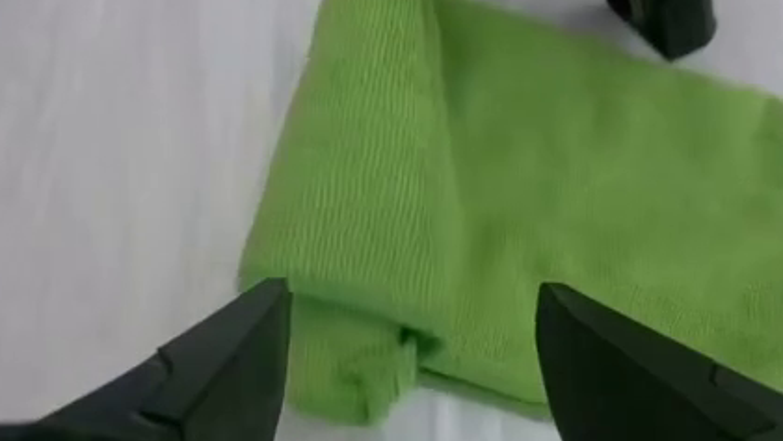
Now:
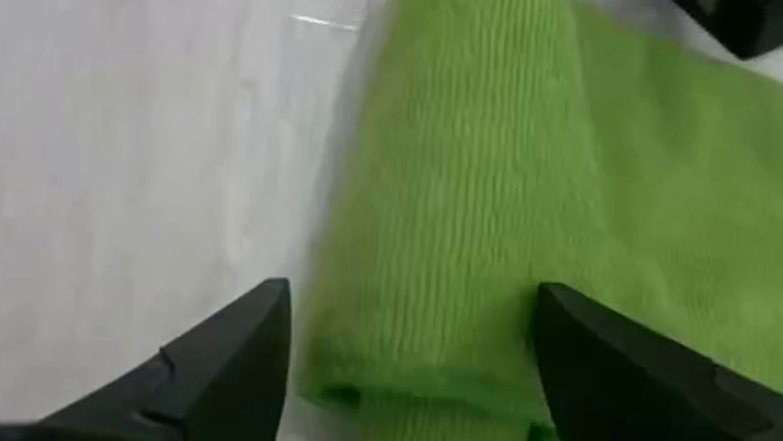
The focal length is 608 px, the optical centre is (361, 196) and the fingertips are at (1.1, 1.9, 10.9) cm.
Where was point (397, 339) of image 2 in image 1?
[307, 264]
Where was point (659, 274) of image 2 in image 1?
[567, 243]
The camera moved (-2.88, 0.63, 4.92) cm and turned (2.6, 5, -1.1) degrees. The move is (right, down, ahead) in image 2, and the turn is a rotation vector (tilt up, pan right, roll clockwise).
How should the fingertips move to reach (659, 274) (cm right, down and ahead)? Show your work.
Same point in image 1: (567, 243)
Lens distortion: small
Corrected for the turn = (567, 243) rotated by (-2.6, -5, 1.1) degrees = (509, 273)
Disparity in x = 509 - 659 = -150 px
Pixels from centre = 509 - 361 = 148 px
Depth = (focal length * move right - pixels from centre * move ahead) / disparity = (608 * (-2.88) - 148 * 4.92) / (-150) = (-1751.04 - 728.16) / (-150) = -2479.2 / (-150) = 16.5 cm
Right of the camera = (x - centre x) * depth / focal length = (659 - 361) * 16.5 / 608 = 8.1 cm
Down from the camera = (y - centre y) * depth / focal length = (274 - 196) * 16.5 / 608 = 2.1 cm
From the fingertips = (right, down, depth) - fingertips = (8.1, 2.1, 16.5) - (1.1, 1.9, 10.9) = (7.0, 0.2, 5.6) cm
Would closing now pinch that exact spot? no
